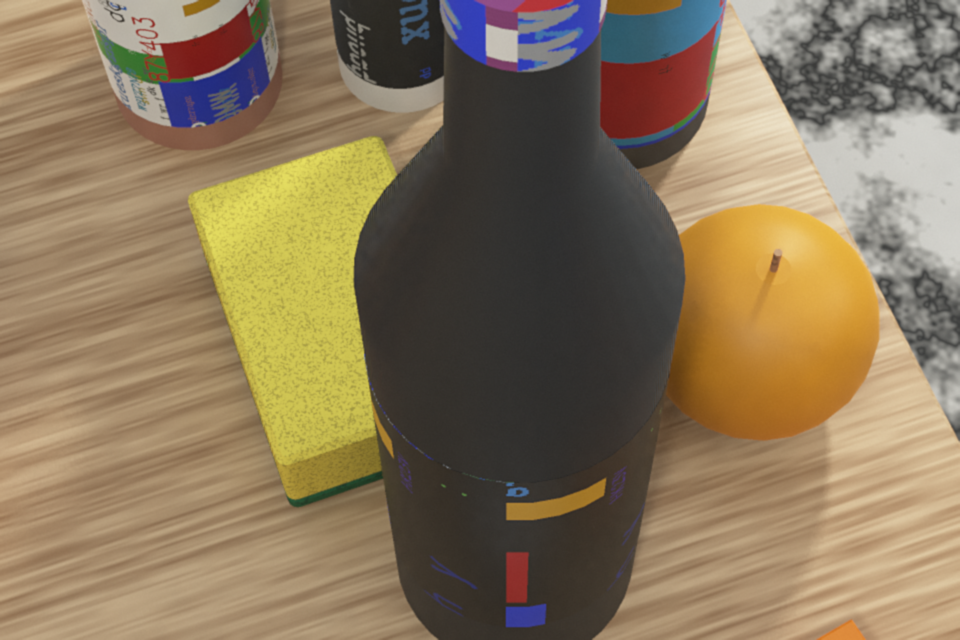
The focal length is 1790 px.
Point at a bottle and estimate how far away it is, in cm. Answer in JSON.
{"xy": [518, 334], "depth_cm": 37.7}
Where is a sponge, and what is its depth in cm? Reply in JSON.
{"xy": [300, 308], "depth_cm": 57.3}
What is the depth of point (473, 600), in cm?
50.7
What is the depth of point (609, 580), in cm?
51.9
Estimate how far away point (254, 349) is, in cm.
56.7
